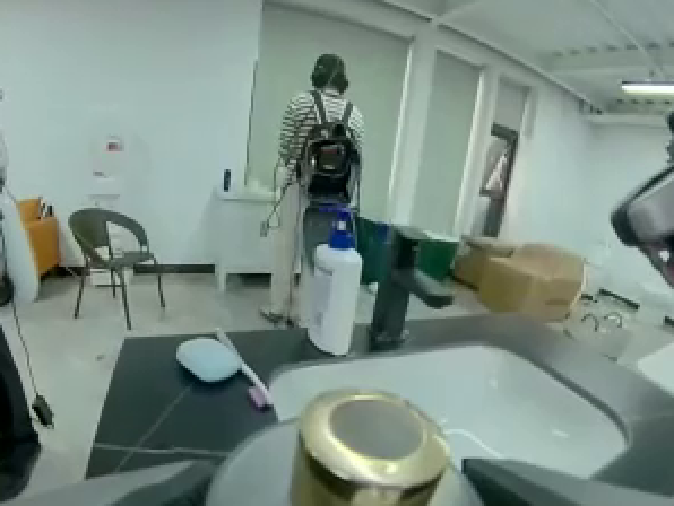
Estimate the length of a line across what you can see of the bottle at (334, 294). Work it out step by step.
Actual span ≈ 17.6 cm
Opposite edges: (327, 351), (343, 223)
Span in the image = sqrt((343 - 327)^2 + (351 - 223)^2) = 129 px
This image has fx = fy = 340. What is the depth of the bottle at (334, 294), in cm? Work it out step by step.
Distance = focal length * actual span / span in the image = 340 * 17.6 / 129 = 46.4 cm
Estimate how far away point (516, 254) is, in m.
3.069
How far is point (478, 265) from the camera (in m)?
3.373
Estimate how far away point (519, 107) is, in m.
3.698
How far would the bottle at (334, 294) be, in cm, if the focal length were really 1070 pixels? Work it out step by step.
Distance = focal length * actual span / span in the image = 1070 * 17.6 / 129 = 146.0 cm
